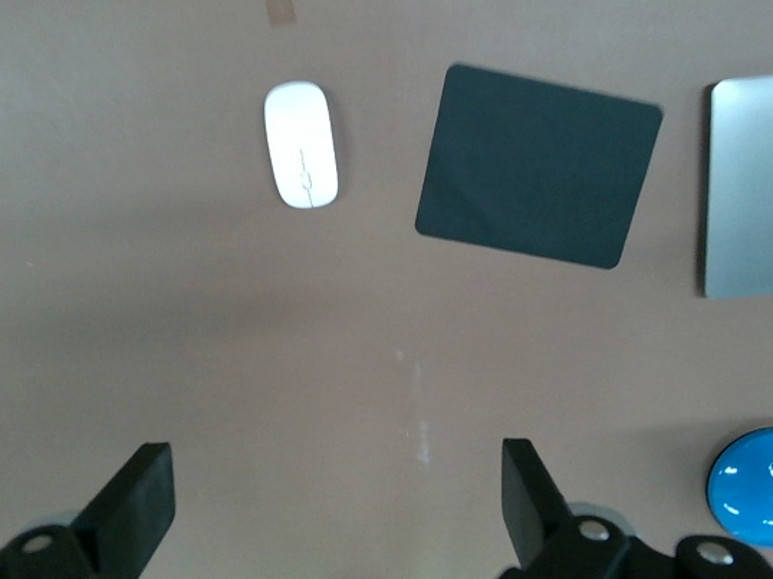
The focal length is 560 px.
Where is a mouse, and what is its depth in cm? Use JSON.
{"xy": [299, 127], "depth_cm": 50.9}
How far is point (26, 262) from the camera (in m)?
0.548
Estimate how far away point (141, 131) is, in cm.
51.9
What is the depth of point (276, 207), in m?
0.538
